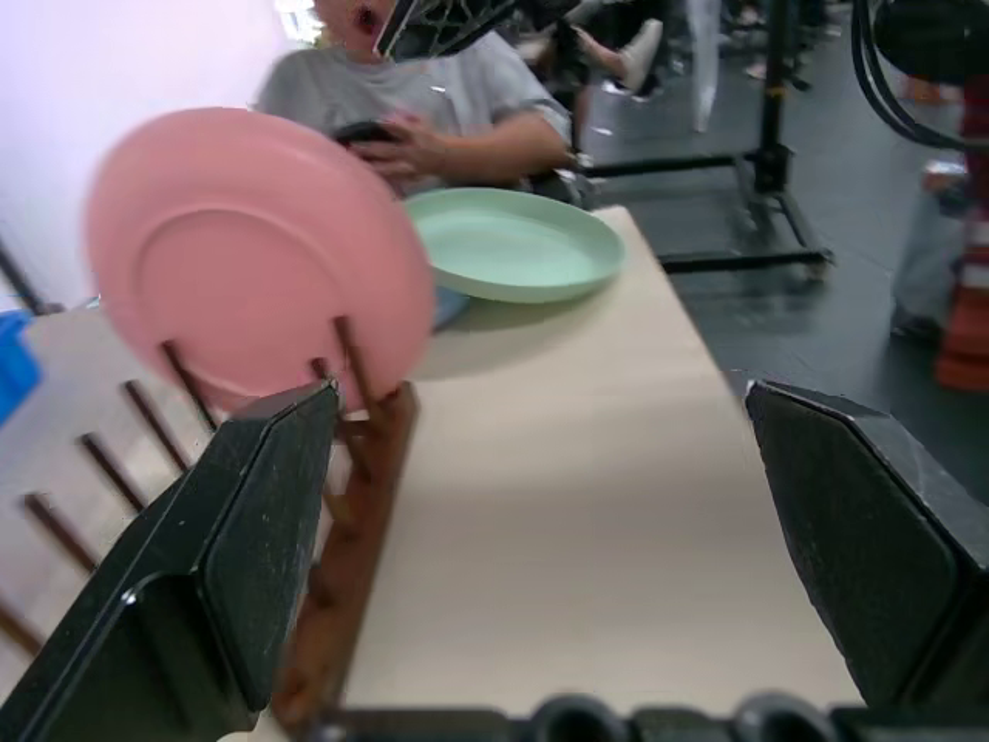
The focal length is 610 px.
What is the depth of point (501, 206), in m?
0.607
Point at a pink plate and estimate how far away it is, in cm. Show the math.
Pixel: (238, 231)
Endpoints: (90, 258), (425, 258)
Span in pixels = 425 - 90 = 335 px
True span ≈ 17.9 cm
Depth = focal length * true span / span in pixels = 610 * 17.9 / 335 = 32.6 cm
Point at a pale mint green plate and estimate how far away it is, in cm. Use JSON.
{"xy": [502, 246], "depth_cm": 55.8}
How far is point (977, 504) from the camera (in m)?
0.064
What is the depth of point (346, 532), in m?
0.300
